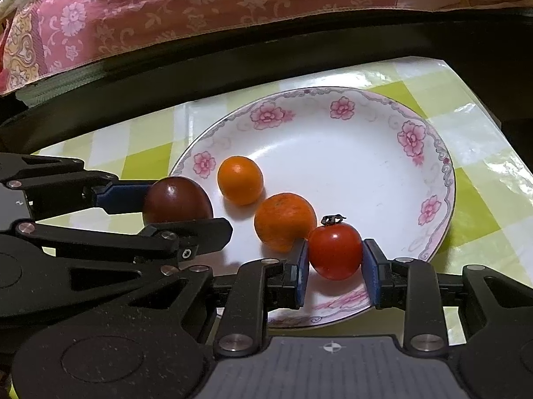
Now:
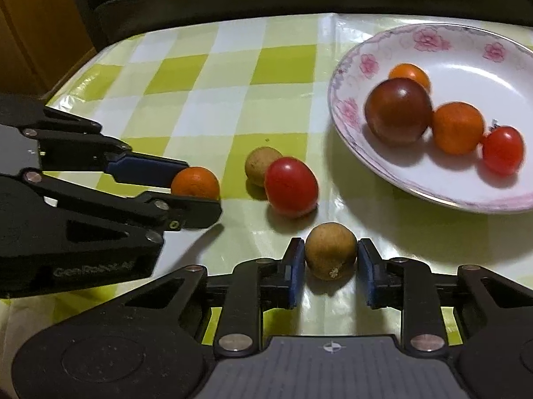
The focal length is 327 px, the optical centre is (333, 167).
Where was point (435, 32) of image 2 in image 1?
[274, 105]
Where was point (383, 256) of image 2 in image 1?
hidden
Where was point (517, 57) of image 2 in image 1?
[367, 108]
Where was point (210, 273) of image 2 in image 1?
hidden
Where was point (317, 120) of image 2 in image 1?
hidden
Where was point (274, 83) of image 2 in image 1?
hidden
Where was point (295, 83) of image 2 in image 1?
hidden
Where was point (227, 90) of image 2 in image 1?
[98, 209]
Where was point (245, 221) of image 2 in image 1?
hidden
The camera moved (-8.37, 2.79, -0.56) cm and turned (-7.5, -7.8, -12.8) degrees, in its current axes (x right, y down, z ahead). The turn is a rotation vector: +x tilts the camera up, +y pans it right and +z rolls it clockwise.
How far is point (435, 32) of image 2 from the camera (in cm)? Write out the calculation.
Same point in image 1: (274, 105)
Lens distortion: too large to triangulate
Estimated depth ≈ 25.1 cm
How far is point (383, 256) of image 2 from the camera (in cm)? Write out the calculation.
Same point in image 1: hidden, so can't triangulate
Estimated depth ≈ 17.1 cm
